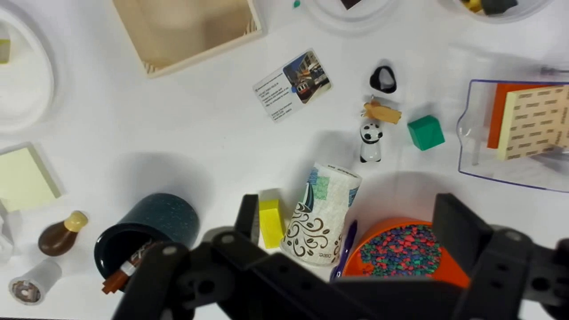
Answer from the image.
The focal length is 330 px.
At what distance from the camera does the panda figurine at (370, 142) appear? No need to be exact.
Answer: 41 centimetres
Please compute the straight-line distance between the yellow block at (270, 222) and the panda figurine at (370, 142). No need to be exact.
Answer: 17 centimetres
What depth does the camera see the point at (194, 278) at? No need to be exact.
Answer: 11 centimetres
Checking: how far is the point at (284, 175) from my camera right now? No need to be exact.
Answer: 44 centimetres
The point at (161, 279) or the yellow block at (270, 222): which one is farther away from the camera?
Answer: The yellow block at (270, 222)
